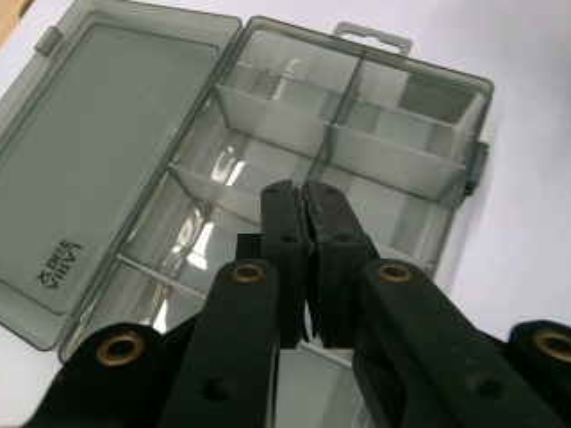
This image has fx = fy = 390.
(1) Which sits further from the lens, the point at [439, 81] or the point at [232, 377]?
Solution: Seen from the camera, of the point at [232, 377] and the point at [439, 81] the further one is the point at [439, 81].
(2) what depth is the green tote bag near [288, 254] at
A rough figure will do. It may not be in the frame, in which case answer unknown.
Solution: unknown
